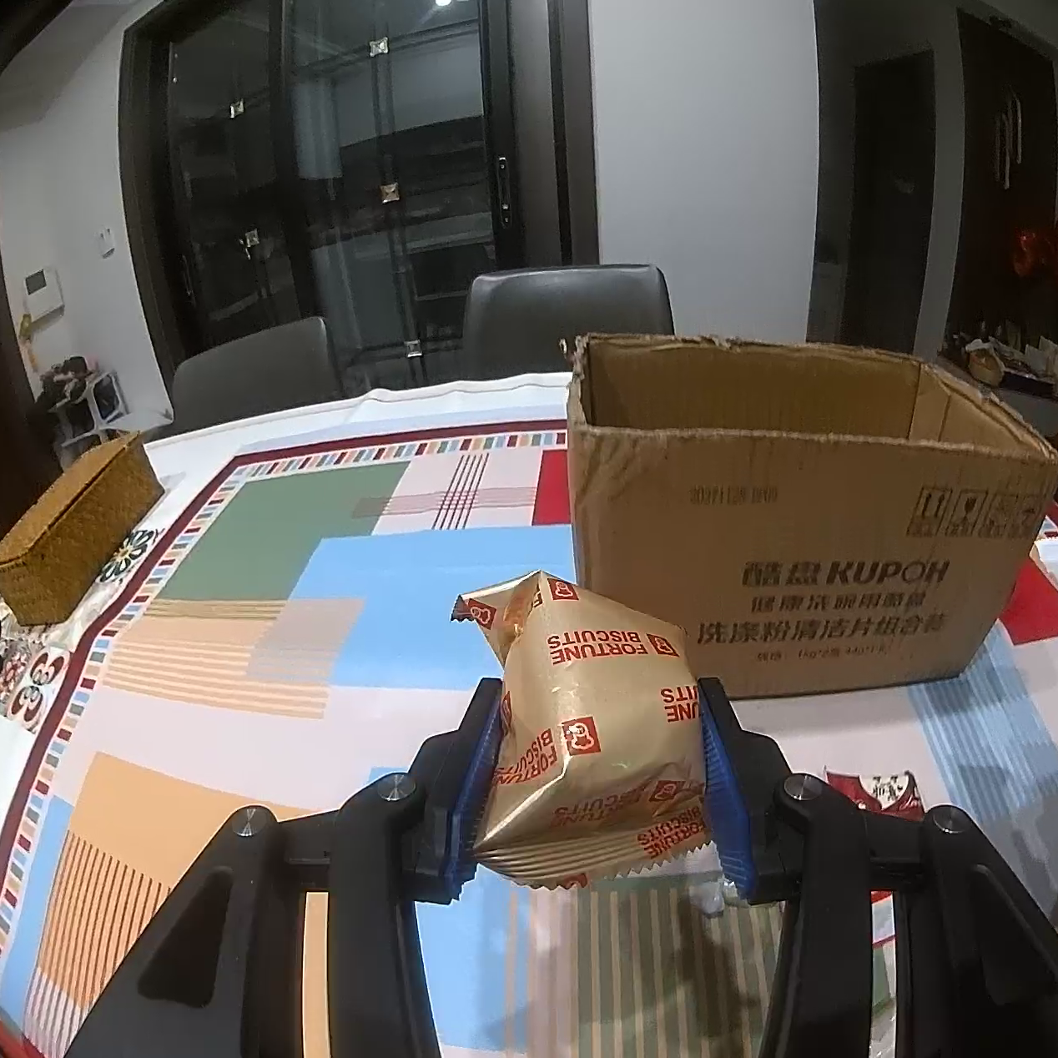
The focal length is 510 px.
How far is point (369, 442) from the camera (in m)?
0.522
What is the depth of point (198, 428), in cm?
67.8
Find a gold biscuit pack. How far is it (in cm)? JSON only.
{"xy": [602, 767], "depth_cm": 8.0}
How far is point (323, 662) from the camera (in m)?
0.284
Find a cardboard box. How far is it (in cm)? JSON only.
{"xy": [833, 515], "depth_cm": 17.9}
